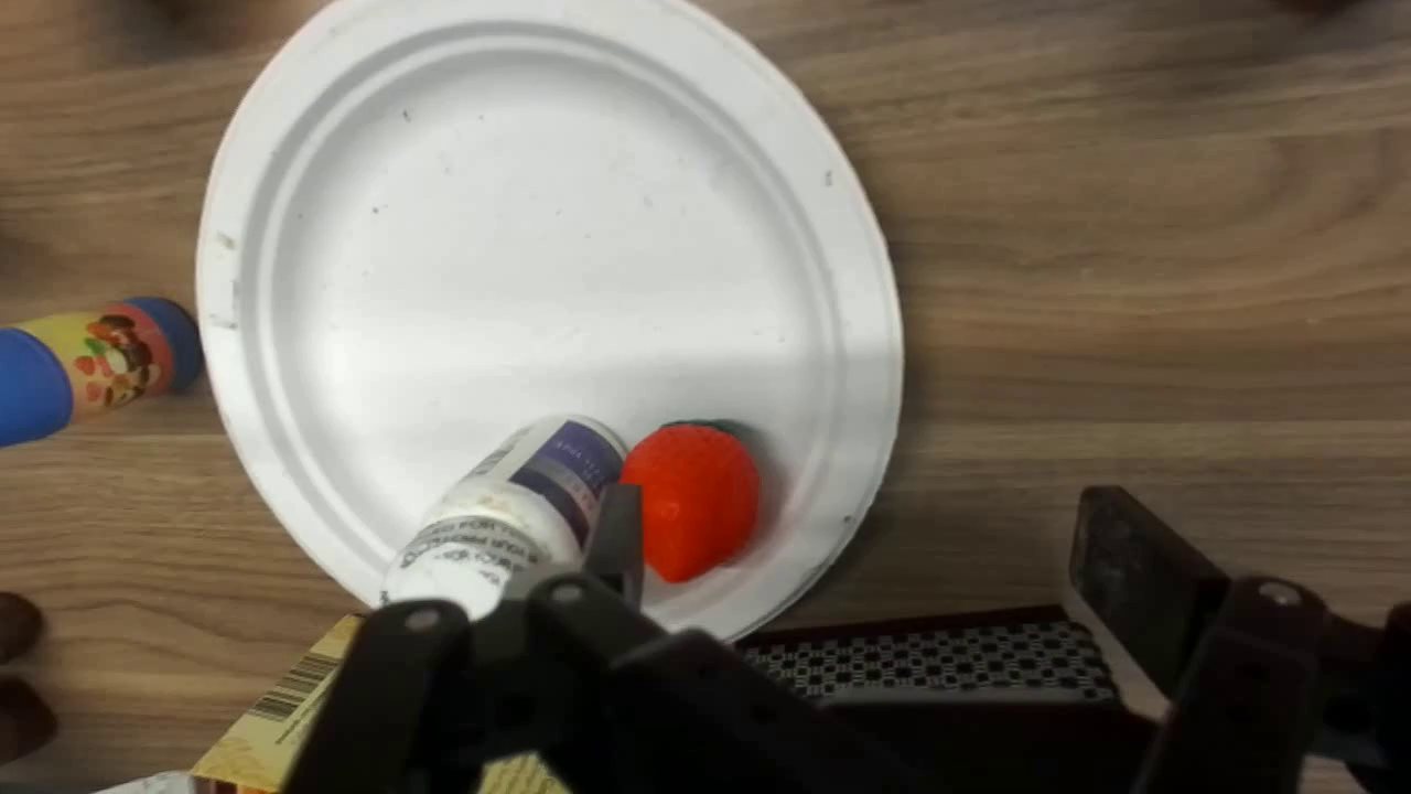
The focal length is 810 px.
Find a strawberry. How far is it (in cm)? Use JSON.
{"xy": [696, 502], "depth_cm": 21.6}
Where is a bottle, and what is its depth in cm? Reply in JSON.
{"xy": [497, 518], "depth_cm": 19.3}
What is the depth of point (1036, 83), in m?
0.21
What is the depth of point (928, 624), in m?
0.26
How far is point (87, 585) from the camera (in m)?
0.33
